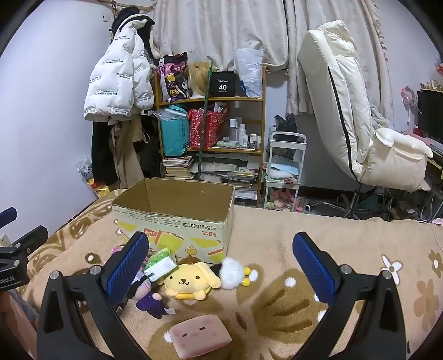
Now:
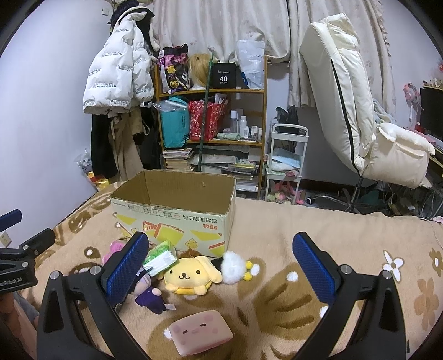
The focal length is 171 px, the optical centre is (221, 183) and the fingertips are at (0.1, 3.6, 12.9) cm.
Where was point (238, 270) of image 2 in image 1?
[236, 275]
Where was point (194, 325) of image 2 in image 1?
[194, 328]
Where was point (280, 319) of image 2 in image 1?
[278, 323]
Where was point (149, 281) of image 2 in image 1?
[149, 286]
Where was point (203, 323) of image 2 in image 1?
[202, 326]
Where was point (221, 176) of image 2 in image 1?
[220, 185]
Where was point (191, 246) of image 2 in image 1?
[191, 253]
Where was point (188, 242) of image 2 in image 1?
[187, 249]
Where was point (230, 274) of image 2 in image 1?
[229, 279]
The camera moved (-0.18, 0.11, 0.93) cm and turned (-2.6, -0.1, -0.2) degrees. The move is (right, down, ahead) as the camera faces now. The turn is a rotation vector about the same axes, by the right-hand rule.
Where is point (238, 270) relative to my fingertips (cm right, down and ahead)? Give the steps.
Same point in image 1: (236, 275)
Lens distortion: too large to triangulate
Depth ~ 25.7 cm
Right of the camera ~ 2.9 cm
Down from the camera ~ 14.3 cm
From the fingertips = (right, down, depth) - fingertips = (2.9, 14.3, 25.7) - (0.1, 3.6, 12.9) = (2.8, 10.7, 12.8) cm
If I closed now, would that point be between the fingertips? no
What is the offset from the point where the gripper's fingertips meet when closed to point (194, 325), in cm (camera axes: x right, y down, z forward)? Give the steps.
Same point in image 1: (194, 328)
Lens distortion: too large to triangulate
Depth ~ 16.1 cm
Right of the camera ~ -3.4 cm
Down from the camera ~ 18.1 cm
From the fingertips = (right, down, depth) - fingertips = (-3.4, 18.1, 16.1) - (0.1, 3.6, 12.9) = (-3.5, 14.5, 3.2) cm
If I closed now, would that point be between the fingertips? no
